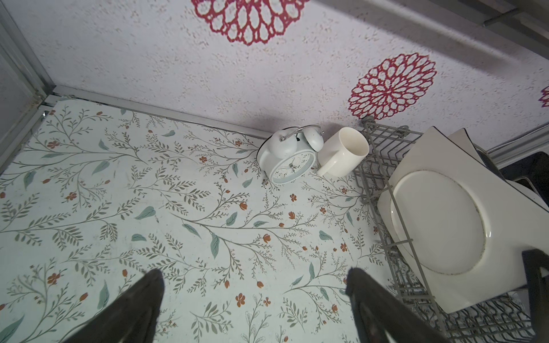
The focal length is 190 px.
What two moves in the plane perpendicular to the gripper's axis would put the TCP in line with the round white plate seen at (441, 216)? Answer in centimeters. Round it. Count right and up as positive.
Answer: (30, -12)
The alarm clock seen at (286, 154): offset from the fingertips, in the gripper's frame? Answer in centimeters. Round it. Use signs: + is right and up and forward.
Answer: (4, -3, 22)
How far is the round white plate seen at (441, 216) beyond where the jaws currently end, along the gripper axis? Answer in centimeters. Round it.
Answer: 19
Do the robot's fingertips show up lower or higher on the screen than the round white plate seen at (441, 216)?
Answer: Lower
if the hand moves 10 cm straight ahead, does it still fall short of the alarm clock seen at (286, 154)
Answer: Yes
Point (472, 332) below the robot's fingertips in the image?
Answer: Yes
